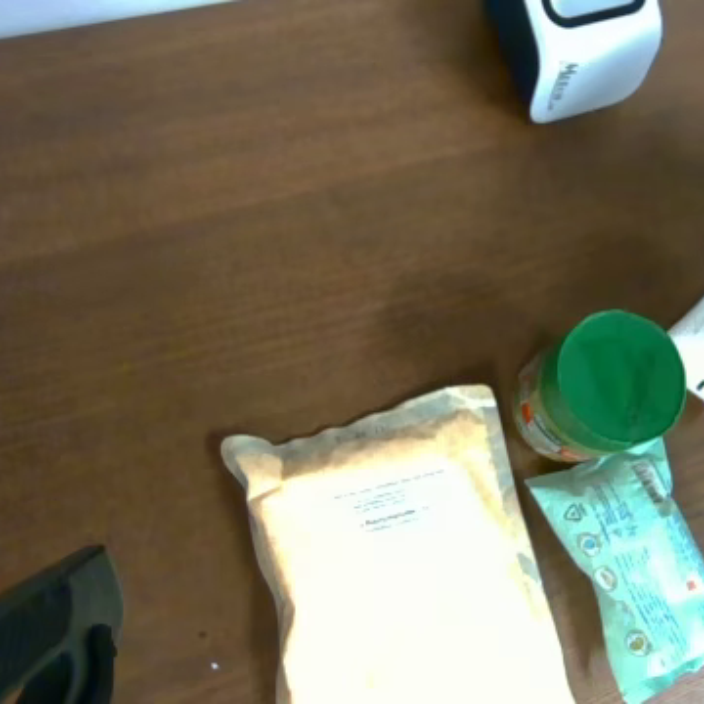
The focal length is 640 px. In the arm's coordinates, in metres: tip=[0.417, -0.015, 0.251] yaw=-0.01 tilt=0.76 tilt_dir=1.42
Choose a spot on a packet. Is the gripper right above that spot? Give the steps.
Packet: at (390, 530)
Going straight down, the gripper lands at: (371, 554)
Gap right in the picture ~ 0.009 m
Gap up in the picture ~ 0.012 m
Picture right, in the arm's axes = (cos(yaw), sin(yaw)) = (cos(-0.01), sin(-0.01)) = (1.000, -0.010)
Picture up, in the arm's axes = (-sin(yaw), cos(yaw)) = (0.010, 1.000)
Move = gap right * picture right + gap up * picture up = 0.009 * (1.000, -0.010) + 0.012 * (0.010, 1.000) = (0.009, 0.012) m
Target = tip + move = (0.417, -0.015) + (0.009, 0.012) = (0.426, -0.003) m
Distance to move = sqrt(0.009**2 + 0.012**2) = 0.015 m
Lined up (within 0.02 m)? 0.015 < 0.02, so yes
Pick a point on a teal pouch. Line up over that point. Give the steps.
Teal pouch: at (673, 626)
Going straight down, the gripper lands at: (371, 554)
Gap right in the picture ~ 0.153 m
Gap up in the picture ~ -0.033 m
Picture right, in the arm's axes = (cos(yaw), sin(yaw)) = (cos(-0.01), sin(-0.01)) = (1.000, -0.010)
Picture up, in the arm's axes = (-sin(yaw), cos(yaw)) = (0.010, 1.000)
Move = gap right * picture right + gap up * picture up = 0.153 * (1.000, -0.010) + (-0.033) * (0.010, 1.000) = (0.153, -0.035) m
Target = tip + move = (0.417, -0.015) + (0.153, -0.035) = (0.570, -0.050) m
Distance to move = sqrt(0.153**2 + (-0.035)**2) = 0.157 m
Lined up before moving (within 0.02 m)? 0.157 >= 0.02, so no
